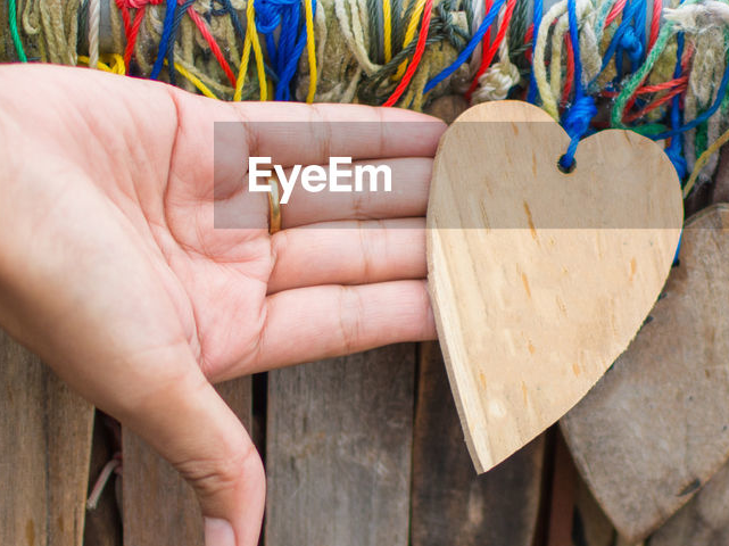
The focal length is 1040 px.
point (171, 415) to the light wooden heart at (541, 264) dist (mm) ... 122
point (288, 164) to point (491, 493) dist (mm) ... 143
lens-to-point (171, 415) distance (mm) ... 283
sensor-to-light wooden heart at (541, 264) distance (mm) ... 330
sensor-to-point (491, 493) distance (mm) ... 375
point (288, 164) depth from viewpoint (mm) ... 330
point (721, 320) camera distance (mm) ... 349
